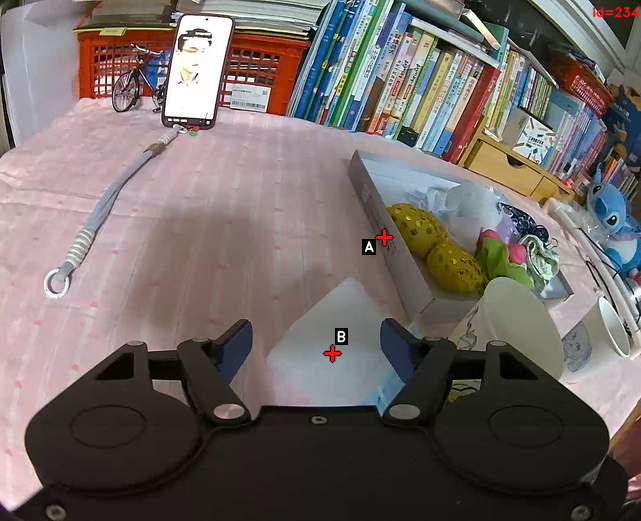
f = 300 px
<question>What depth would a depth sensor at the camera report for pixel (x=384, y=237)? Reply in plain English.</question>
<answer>Pixel (x=384, y=237) has a depth from the camera of 27.6 centimeters.</answer>
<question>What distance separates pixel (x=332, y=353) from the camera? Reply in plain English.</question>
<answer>The z-distance from the camera to pixel (x=332, y=353) is 19.7 centimeters.</answer>
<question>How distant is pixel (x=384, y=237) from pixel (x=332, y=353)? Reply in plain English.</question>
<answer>Pixel (x=384, y=237) lies at a distance from pixel (x=332, y=353) of about 12.7 centimeters.</answer>
